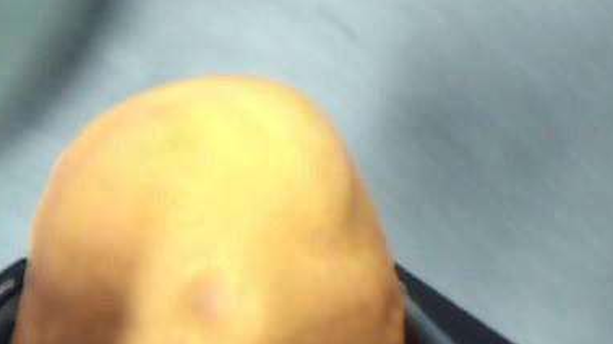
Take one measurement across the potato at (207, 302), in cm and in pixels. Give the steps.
Physical span ≈ 5.5 cm
Endpoints: (20, 302), (402, 302)
Span in pixels = 402 − 20 = 382 px
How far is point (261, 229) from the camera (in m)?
0.090
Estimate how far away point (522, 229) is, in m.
0.265
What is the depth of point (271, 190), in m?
0.093
